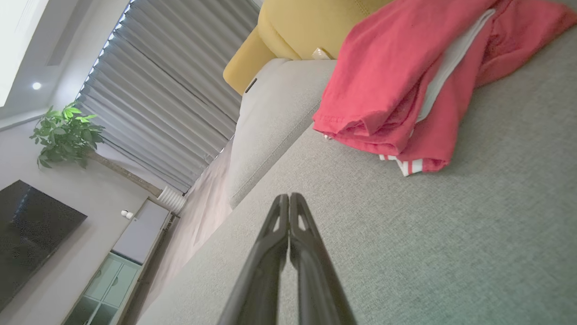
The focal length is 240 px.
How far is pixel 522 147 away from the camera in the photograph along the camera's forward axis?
0.460 feet

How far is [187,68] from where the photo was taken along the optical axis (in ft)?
11.411

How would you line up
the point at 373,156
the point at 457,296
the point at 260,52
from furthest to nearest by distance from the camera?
the point at 260,52 > the point at 373,156 > the point at 457,296

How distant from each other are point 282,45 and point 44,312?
276.0 cm

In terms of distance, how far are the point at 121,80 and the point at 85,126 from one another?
870 millimetres

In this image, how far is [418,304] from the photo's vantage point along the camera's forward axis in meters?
0.128

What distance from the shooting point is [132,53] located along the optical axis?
3.307 meters

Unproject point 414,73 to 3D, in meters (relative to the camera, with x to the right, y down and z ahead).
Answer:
(0.089, -0.063, 0.170)

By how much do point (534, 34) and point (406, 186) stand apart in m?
0.143

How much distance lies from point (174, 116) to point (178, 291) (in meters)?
3.763

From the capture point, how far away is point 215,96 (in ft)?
12.039

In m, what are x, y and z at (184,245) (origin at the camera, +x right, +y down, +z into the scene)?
(-0.973, 0.773, 2.106)

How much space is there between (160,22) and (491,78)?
13.137 ft

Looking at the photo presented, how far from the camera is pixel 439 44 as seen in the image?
17.3 centimetres

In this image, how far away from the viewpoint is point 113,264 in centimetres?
199.2

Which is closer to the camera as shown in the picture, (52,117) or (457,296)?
(457,296)

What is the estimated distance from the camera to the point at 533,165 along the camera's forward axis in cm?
13.0

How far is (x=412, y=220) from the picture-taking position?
16.1cm

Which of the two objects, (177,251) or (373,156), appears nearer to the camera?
(373,156)

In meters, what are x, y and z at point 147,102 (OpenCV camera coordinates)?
(-2.118, -0.904, 3.563)

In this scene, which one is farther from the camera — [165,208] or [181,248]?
[165,208]

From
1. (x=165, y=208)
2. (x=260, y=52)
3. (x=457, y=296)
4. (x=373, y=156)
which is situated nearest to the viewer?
(x=457, y=296)

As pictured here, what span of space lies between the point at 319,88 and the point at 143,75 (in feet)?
12.103
